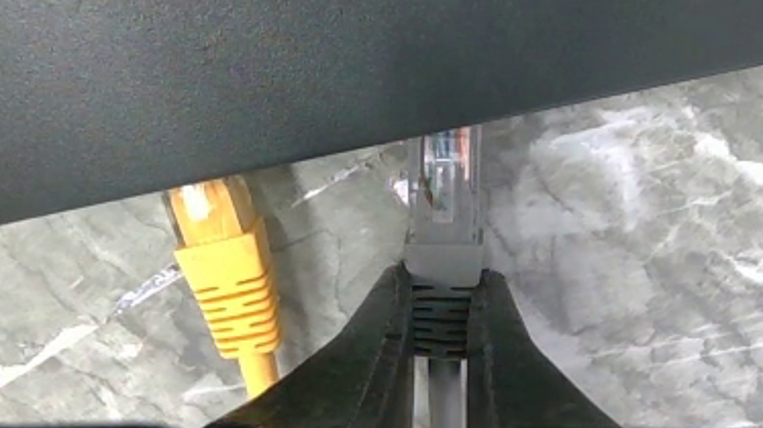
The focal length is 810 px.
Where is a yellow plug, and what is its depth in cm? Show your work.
Pixel: (223, 253)
Opposite edges: (197, 295), (274, 281)
Size in pixels = √((274 - 197)² + (295 - 281)²) = 78 px
True size ≈ 1.2 cm
Distance = focal length × true size / size in pixels = 810 × 1.2 / 78 = 12.5 cm
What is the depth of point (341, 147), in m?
0.115
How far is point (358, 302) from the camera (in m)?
0.152
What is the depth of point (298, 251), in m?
0.147
